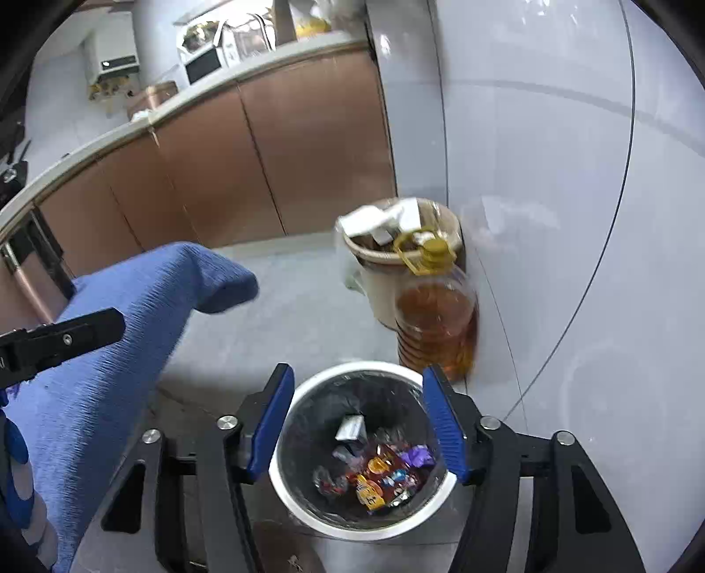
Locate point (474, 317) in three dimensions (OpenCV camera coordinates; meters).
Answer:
(0.224, 0.037, 0.492)

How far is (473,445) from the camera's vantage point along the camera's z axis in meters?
0.07

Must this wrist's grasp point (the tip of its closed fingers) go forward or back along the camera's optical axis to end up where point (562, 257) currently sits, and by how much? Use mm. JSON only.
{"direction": "forward", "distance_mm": 39}

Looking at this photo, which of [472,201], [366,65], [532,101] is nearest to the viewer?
[532,101]

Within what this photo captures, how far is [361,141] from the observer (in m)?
0.76

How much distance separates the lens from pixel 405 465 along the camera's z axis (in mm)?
347

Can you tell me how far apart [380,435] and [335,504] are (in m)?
0.16

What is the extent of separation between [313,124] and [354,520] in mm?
963

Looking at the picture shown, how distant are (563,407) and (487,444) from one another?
16.7 centimetres

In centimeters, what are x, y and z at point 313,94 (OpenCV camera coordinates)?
(-13.7, -62.4, 64.9)

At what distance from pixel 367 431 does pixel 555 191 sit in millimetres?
444

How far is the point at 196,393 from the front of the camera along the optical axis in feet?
2.24

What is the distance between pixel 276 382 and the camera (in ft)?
0.31

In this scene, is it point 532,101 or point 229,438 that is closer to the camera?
point 229,438

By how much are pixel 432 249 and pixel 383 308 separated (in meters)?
0.30

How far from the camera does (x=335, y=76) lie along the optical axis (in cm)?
60.2

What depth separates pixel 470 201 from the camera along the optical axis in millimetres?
455

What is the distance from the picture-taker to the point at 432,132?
1.849 feet

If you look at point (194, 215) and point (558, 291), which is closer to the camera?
point (558, 291)

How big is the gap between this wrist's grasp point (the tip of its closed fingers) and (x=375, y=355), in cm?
57.9

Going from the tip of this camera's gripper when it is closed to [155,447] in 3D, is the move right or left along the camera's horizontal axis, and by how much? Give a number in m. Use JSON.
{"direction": "left", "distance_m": 0.059}

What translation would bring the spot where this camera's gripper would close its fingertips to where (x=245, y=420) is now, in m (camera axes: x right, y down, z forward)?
(-0.037, 0.002, -0.055)

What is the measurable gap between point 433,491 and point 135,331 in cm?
38.4

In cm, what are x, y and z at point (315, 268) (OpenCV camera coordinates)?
(-16.3, -11.5, 100.8)

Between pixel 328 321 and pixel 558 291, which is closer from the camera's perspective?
pixel 558 291

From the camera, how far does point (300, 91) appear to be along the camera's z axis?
64.1 centimetres

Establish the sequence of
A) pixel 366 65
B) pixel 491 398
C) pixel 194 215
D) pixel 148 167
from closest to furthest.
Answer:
pixel 491 398 < pixel 366 65 < pixel 148 167 < pixel 194 215
